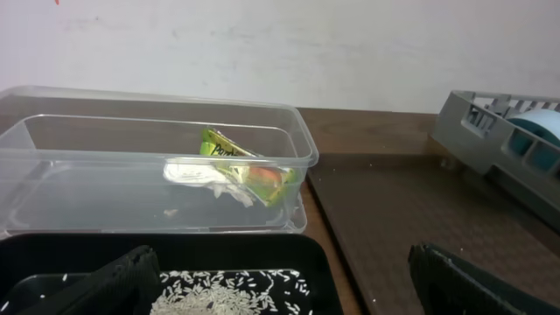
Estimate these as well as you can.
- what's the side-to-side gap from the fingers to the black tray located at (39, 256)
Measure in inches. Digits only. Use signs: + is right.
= -7.9
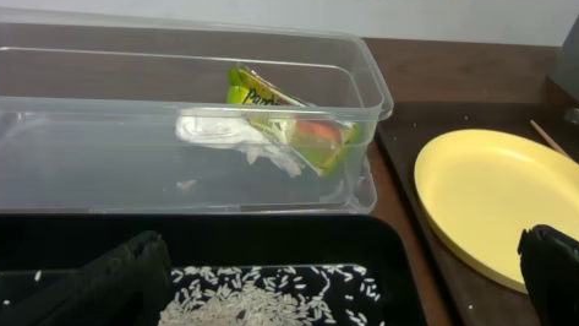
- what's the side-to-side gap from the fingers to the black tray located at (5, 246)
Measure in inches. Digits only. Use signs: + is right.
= -7.8
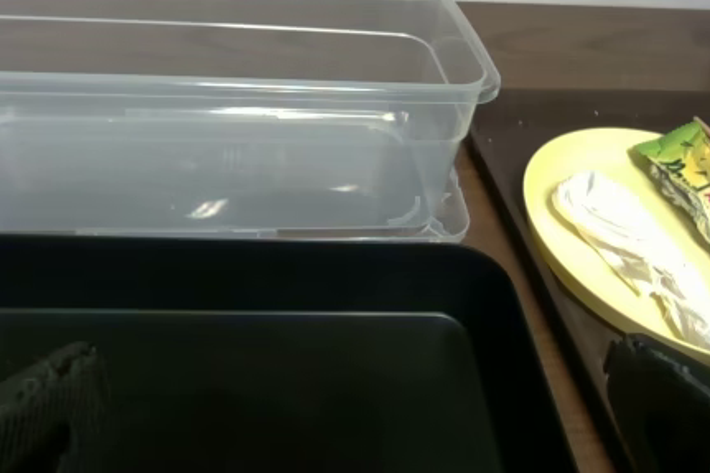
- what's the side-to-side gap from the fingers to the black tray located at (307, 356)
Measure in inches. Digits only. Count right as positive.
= -0.8
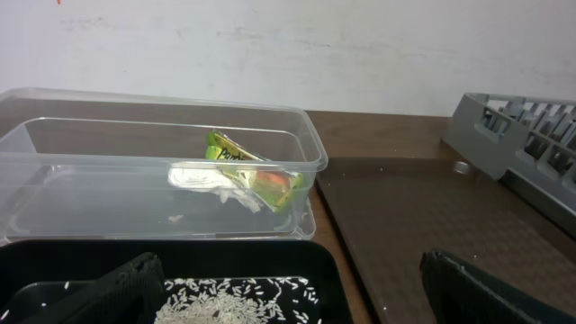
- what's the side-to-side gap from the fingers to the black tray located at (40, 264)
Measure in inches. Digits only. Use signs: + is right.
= -7.9
